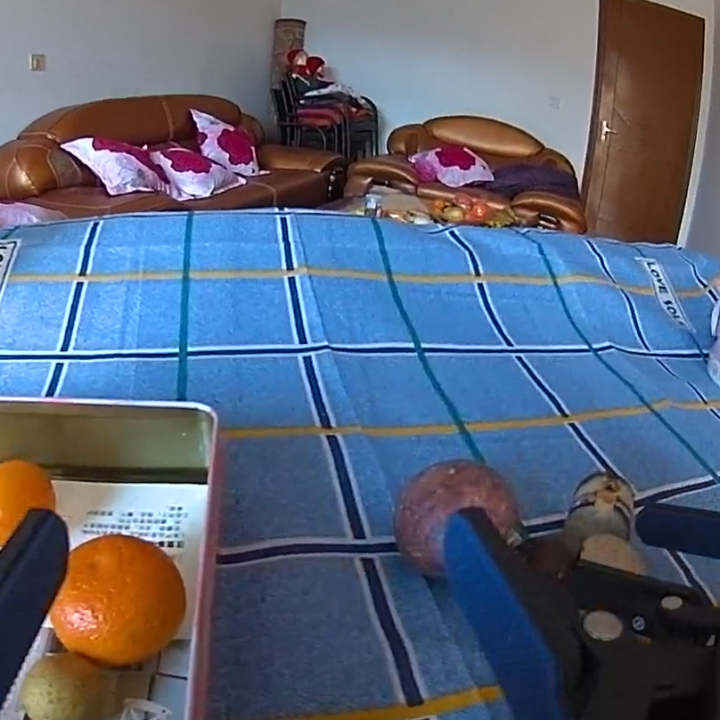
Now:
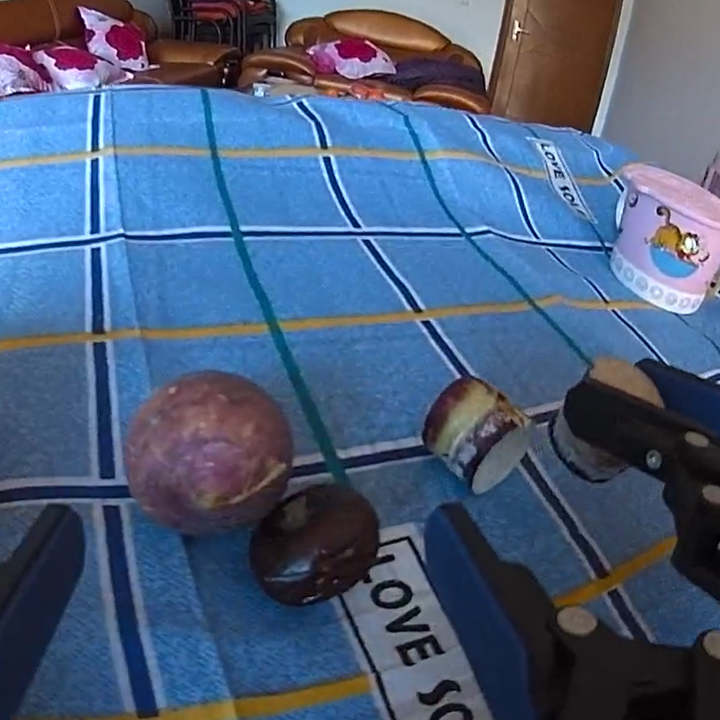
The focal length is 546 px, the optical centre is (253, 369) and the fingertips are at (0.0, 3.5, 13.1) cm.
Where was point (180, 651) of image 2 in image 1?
[435, 658]
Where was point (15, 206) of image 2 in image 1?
[227, 313]
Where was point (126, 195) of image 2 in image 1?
[325, 312]
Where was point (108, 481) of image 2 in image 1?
[362, 541]
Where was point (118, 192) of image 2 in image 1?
[317, 308]
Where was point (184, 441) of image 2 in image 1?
[462, 509]
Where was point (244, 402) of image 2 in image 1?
[500, 485]
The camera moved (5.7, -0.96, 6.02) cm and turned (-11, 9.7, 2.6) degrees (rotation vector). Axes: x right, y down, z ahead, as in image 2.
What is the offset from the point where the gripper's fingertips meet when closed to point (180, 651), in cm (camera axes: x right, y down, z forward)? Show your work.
Same point in image 1: (435, 658)
Lens distortion: too large to triangulate
Estimated depth ≈ 13.0 cm
Right of the camera ≈ -1.9 cm
Down from the camera ≈ 7.5 cm
From the fingertips = (right, down, depth) − fingertips = (-1.9, 7.5, 13.0) − (0.0, 3.5, 13.1) = (-1.9, 4.0, -0.1) cm
Between the fingers? no
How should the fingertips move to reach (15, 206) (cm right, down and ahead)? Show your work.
Same point in image 1: (227, 313)
Lens distortion: too large to triangulate
Estimated depth ≈ 28.6 cm
Right of the camera ≈ -13.9 cm
Down from the camera ≈ -9.5 cm
From the fingertips = (right, down, depth) − fingertips = (-13.9, -9.5, 28.6) − (0.0, 3.5, 13.1) = (-13.9, -13.0, 15.5) cm
Between the fingers? no
